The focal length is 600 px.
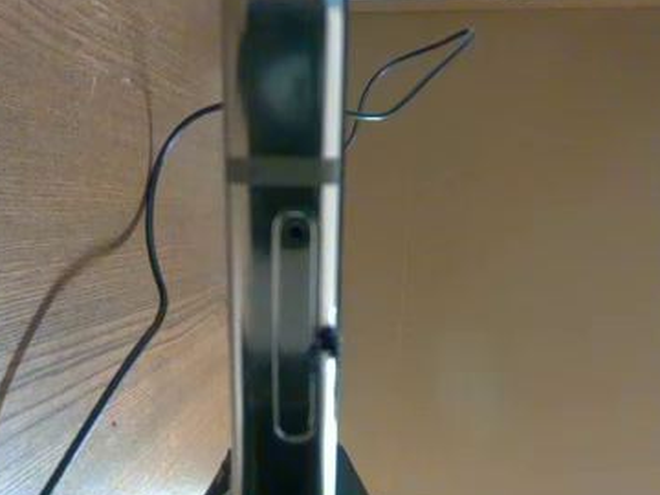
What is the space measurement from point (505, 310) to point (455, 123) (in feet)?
0.923

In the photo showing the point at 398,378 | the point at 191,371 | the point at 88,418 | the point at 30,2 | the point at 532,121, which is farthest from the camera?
the point at 398,378

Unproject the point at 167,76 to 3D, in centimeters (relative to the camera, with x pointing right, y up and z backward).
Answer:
(-10.7, 11.3, -39.0)

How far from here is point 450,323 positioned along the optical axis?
0.896 metres

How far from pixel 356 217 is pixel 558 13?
1.294 feet

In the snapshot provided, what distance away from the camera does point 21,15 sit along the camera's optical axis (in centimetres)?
23.7

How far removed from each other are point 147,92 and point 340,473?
1.083 feet

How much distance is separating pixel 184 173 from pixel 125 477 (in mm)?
210

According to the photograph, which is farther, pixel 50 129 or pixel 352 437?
pixel 352 437

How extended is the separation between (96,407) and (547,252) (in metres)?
0.709

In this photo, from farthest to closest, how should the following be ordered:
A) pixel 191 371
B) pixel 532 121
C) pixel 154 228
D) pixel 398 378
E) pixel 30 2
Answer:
1. pixel 398 378
2. pixel 532 121
3. pixel 191 371
4. pixel 154 228
5. pixel 30 2

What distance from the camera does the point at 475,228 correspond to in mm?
878

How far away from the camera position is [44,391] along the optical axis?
26.7cm

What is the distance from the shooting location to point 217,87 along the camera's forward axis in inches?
19.56

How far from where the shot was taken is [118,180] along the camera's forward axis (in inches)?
12.96

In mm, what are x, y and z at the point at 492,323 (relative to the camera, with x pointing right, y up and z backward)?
(238, -113, -888)

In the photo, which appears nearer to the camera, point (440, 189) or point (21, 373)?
point (21, 373)

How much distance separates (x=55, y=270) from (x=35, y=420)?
69 mm

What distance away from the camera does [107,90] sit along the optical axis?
1.026ft

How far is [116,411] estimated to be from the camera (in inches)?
13.36

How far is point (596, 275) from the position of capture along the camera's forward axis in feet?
2.829

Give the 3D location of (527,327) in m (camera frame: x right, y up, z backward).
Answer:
(0.287, -0.117, -0.882)

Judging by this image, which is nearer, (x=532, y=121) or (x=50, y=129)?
(x=50, y=129)
